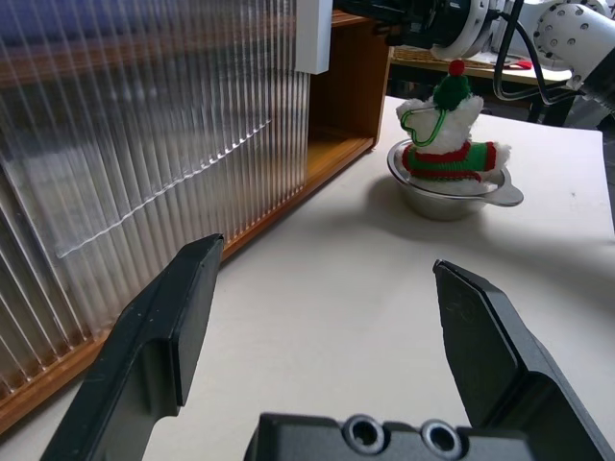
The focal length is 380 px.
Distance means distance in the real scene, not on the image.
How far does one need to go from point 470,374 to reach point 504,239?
1.021ft

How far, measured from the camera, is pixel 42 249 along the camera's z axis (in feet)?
0.60

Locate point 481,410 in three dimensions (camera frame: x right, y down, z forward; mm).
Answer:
(38, 39, 80)

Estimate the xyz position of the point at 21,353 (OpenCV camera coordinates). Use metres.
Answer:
(-0.148, 0.064, 0.193)

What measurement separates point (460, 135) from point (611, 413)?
244mm

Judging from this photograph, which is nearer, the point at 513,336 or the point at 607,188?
the point at 513,336

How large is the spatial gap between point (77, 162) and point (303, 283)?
180mm

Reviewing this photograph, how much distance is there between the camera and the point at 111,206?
0.20m

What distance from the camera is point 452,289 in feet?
0.33

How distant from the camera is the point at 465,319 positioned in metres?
0.09

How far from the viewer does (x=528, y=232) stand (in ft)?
1.20

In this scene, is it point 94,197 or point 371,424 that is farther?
point 94,197

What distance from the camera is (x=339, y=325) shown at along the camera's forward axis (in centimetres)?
26.9

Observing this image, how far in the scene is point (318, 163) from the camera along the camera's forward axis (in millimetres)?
415

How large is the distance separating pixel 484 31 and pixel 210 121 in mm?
233

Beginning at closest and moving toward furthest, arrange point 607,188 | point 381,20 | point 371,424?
point 371,424
point 381,20
point 607,188

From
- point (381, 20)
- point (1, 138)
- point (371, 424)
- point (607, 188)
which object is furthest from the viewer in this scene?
point (607, 188)

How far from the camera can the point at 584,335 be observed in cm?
26.7

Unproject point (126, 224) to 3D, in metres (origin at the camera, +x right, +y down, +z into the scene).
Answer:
(-0.104, -0.004, 0.217)

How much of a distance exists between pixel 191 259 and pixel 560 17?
358 mm

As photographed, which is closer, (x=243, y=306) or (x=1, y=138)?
(x=1, y=138)

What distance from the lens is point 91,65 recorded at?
17.1 cm

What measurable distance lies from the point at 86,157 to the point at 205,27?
0.10 m
